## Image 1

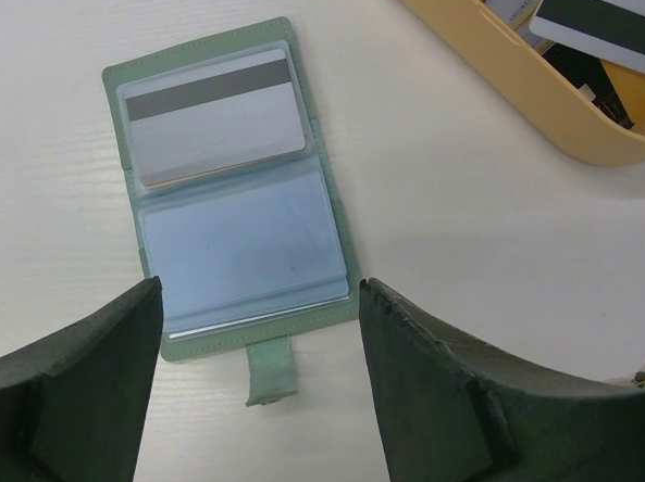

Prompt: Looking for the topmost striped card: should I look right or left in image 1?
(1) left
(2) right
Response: (2)

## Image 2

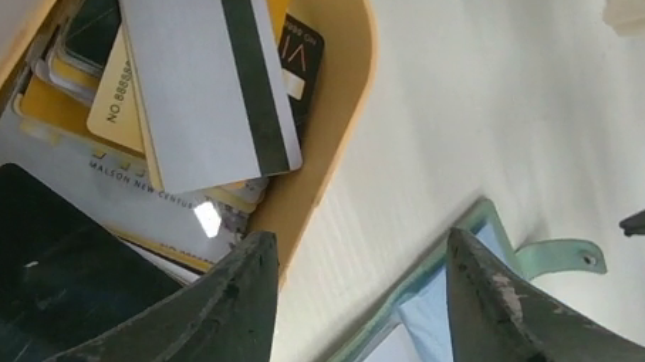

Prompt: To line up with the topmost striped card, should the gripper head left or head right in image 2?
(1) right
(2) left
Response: (2)

